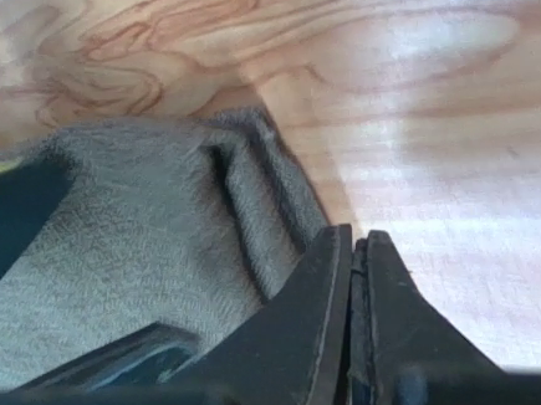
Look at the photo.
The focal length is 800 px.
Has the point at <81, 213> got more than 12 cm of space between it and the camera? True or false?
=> true
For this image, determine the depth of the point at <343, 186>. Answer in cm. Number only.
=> 17.3
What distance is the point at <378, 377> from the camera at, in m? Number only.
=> 0.080
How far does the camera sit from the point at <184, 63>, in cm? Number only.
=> 17.5
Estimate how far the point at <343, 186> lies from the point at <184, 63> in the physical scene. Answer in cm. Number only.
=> 4.4
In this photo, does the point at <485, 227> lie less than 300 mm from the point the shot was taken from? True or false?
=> true
